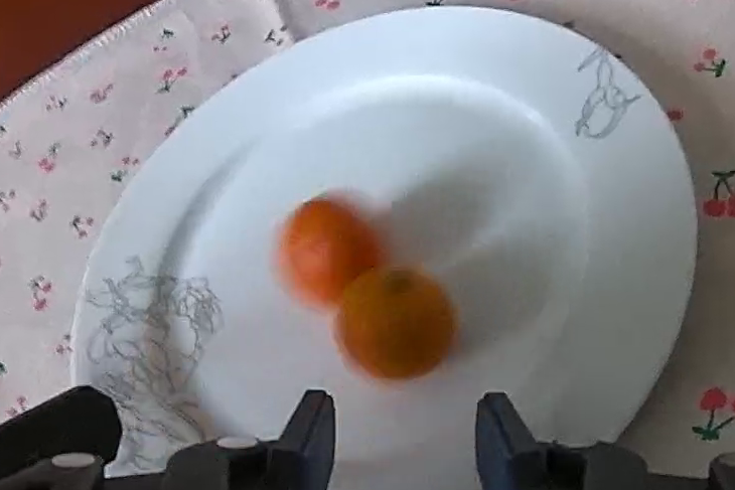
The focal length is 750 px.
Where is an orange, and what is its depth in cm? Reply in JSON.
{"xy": [394, 322], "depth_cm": 19.3}
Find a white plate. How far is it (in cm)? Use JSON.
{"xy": [517, 163], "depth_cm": 23.3}
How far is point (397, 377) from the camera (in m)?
0.198
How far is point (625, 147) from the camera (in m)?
0.211
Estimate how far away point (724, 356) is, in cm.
17.6
